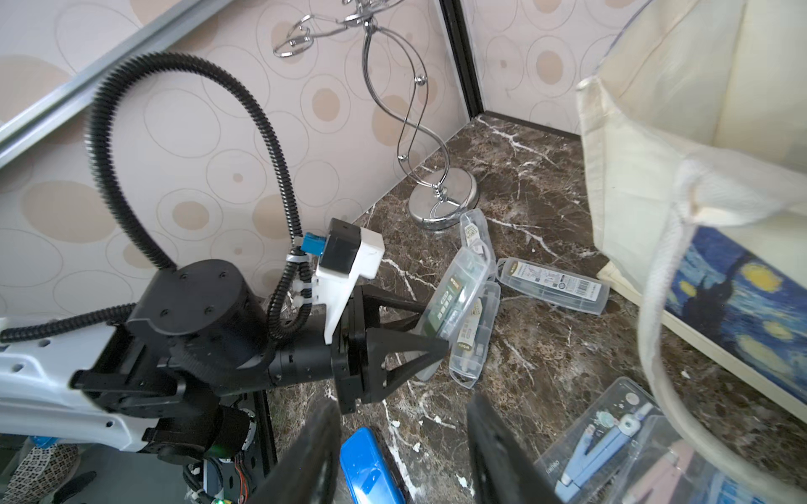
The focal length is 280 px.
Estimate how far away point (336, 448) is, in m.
0.09
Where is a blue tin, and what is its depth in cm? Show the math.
Position in the image: (370, 471)
Edge pixels: (346, 482), (387, 464)
Span in the image = √((387 - 346)² + (482 - 464)²) = 45 px
Physical span ≈ 5.5 cm
Depth = focal length × physical span / span in the image = 280 × 5.5 / 45 = 34.2 cm
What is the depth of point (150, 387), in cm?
21.9
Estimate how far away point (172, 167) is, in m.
0.50
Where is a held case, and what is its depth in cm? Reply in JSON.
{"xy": [458, 292], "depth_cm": 25.5}
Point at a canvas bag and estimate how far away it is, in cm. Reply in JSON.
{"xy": [698, 109], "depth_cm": 22.4}
